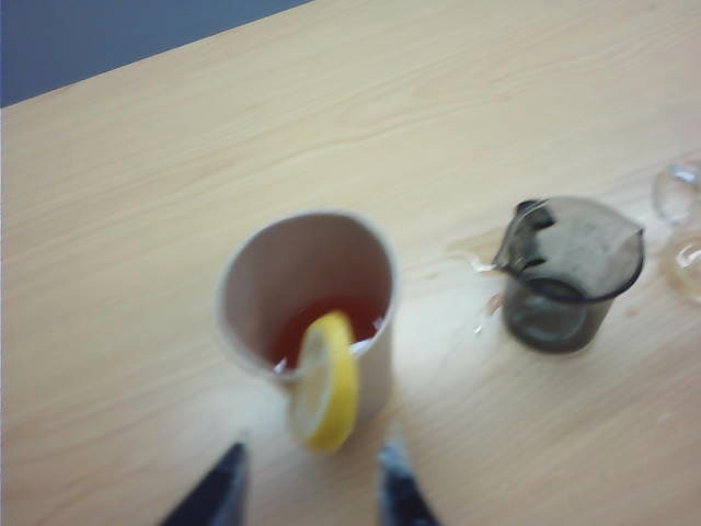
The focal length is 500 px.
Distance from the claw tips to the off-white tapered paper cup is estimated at 16.0 cm.
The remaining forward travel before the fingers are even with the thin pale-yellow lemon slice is 5.5 cm.
